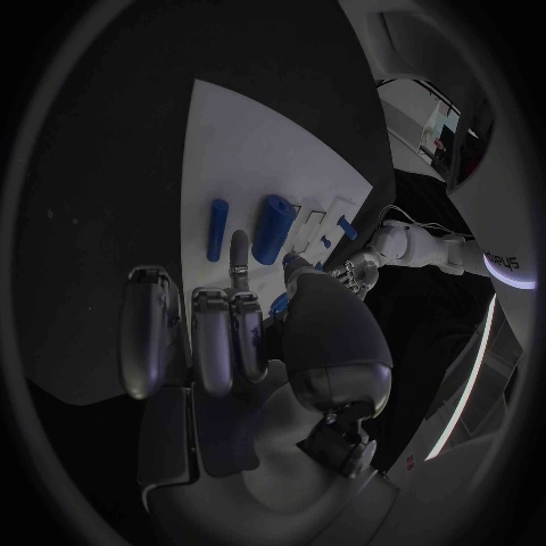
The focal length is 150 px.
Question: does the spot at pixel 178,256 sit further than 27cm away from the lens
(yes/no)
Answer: No

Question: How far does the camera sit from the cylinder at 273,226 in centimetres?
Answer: 13.0cm

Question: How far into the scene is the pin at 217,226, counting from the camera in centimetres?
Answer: 11.0cm

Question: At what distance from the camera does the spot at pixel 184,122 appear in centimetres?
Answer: 6.6cm

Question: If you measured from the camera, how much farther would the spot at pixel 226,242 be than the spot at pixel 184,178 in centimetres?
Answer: 6.1cm

